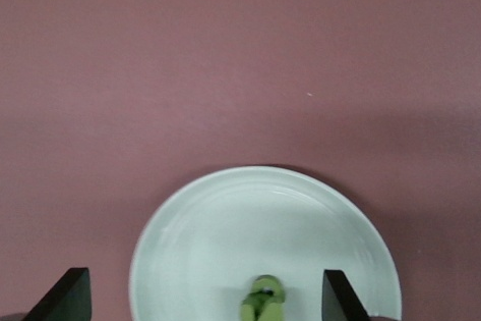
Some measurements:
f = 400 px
How far in front of the tool tip does the green plate at (207,229) sit along the gripper's axis, ignoring sideways offset?
Options: 15 cm | 9 cm
15 cm
Gripper pointing at the green plate at (207,229) with under 5.1 cm of offset from its axis?
Options: Yes | No
Yes
